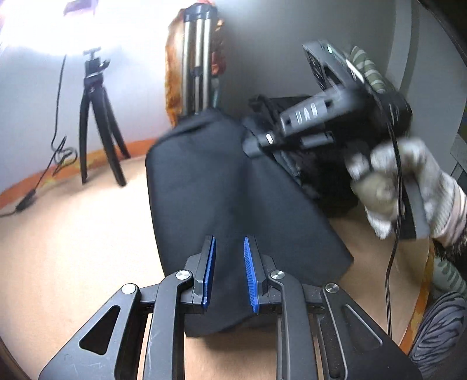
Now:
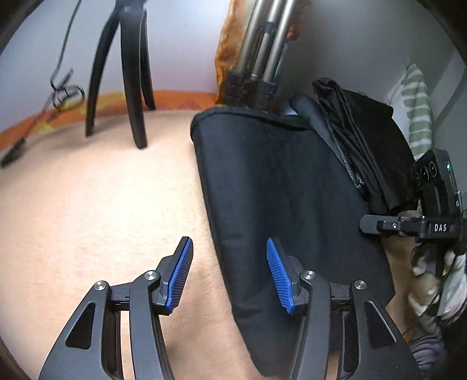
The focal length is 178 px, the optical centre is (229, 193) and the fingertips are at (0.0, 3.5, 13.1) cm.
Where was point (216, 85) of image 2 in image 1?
[173, 128]
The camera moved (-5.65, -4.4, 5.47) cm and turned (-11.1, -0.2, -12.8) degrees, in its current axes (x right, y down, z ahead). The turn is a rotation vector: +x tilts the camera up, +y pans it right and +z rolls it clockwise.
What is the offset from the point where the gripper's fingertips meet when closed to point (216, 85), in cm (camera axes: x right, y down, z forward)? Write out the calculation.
In image 1: (173, 128)
Lens distortion: too large to triangulate
Depth by eye ≈ 27.4 cm
Right of the camera ≈ -2.3 cm
Down from the camera ≈ -19.2 cm
From the fingertips = (right, down, depth) - fingertips = (-2.3, -19.2, 27.4) - (0.0, 3.5, 13.1) = (-2.3, -22.7, 14.3) cm
Would closing now pinch that exact spot? no
